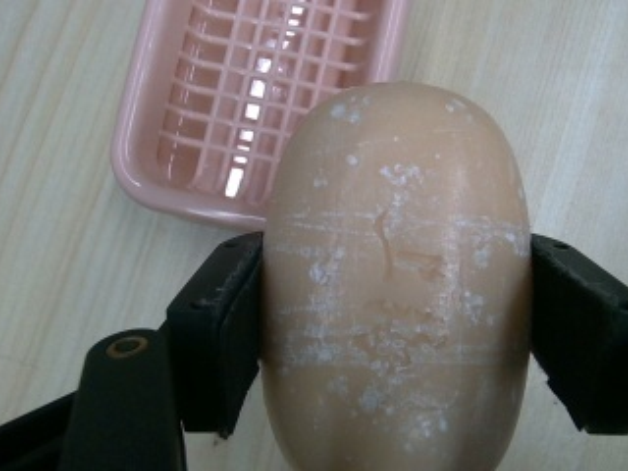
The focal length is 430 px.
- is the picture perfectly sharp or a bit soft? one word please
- soft
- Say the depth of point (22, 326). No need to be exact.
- approx. 18 centimetres
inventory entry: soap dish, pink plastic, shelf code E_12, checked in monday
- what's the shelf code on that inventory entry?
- shelf code E_12
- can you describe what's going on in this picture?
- a black gripper is holding a worn, tan, rounded object that looks like a bar of soap, with whitish marks on its surface. behind it is a pink plastic basket with a grid bottom, sitting on a pale wood-grain surface.
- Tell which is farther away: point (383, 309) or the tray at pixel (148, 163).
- the tray at pixel (148, 163)
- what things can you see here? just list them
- tan soap-like bar, pink basket, black gripper, wood-grain surface
